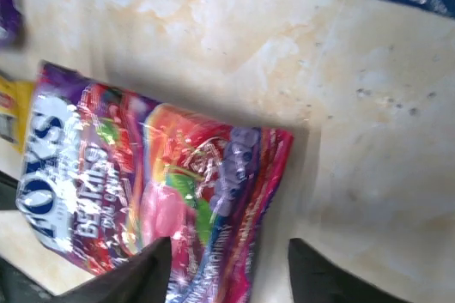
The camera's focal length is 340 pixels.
Does the chip bag seen at (127, 170) come before or after the image centre in a right-to-left scan? After.
If this picture were projected onto a translucent screen, which side would the chip bag seen at (127, 170) be on for someone watching from behind it: right or left? Right.
